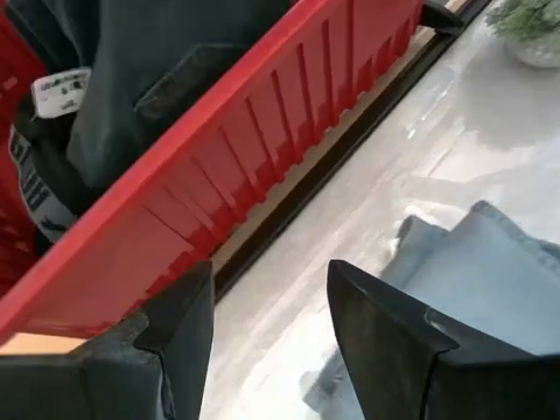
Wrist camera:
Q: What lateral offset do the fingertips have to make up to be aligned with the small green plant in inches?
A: 11.5 right
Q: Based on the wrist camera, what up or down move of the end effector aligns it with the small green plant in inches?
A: 4.1 up
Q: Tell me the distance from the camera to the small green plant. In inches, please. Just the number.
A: 14.0
